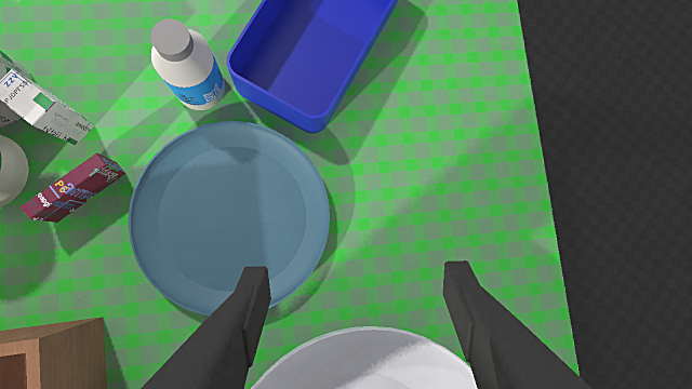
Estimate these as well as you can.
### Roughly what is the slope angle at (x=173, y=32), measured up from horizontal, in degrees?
0 degrees

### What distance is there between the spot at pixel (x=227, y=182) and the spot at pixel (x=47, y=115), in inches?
6in

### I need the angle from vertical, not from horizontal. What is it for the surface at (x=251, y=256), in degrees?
90 degrees

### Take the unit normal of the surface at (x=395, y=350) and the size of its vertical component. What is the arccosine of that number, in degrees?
33 degrees

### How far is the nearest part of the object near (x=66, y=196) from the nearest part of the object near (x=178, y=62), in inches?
3in

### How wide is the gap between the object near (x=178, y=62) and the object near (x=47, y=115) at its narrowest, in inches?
3in

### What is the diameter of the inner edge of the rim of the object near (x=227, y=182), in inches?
7in

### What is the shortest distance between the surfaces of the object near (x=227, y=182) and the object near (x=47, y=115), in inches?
3in

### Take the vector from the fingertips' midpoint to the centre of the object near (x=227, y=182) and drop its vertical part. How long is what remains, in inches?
4in

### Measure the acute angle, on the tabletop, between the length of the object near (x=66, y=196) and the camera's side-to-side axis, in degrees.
40 degrees

